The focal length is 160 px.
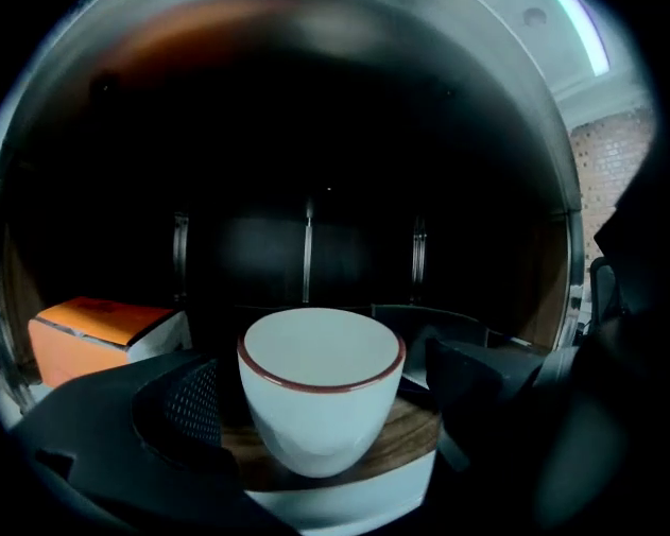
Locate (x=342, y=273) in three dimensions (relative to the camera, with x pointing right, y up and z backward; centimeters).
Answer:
(2.1, -1.5, -44.7)

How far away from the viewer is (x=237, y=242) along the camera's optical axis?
14.96 inches

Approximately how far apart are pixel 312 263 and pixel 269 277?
121 millimetres

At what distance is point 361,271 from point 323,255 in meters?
0.120

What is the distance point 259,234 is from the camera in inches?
15.43

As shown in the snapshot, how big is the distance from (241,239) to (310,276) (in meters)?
0.210

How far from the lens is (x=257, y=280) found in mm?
397

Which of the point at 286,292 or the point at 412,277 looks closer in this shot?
the point at 286,292

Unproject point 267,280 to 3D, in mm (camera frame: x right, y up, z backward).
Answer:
(-179, -34, -403)

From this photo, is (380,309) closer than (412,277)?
Yes

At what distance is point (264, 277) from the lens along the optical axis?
1.316 ft

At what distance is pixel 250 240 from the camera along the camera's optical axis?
387 mm

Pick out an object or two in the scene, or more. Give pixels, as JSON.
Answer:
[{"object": "white red-rimmed cup", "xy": [320, 358]}, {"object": "wooden shelf", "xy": [410, 436]}]

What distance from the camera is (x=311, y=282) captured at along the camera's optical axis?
1.407 feet

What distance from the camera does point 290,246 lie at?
41.2cm

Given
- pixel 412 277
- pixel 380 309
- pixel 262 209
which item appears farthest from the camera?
pixel 412 277

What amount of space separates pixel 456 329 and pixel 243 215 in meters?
0.537

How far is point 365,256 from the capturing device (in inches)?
18.10
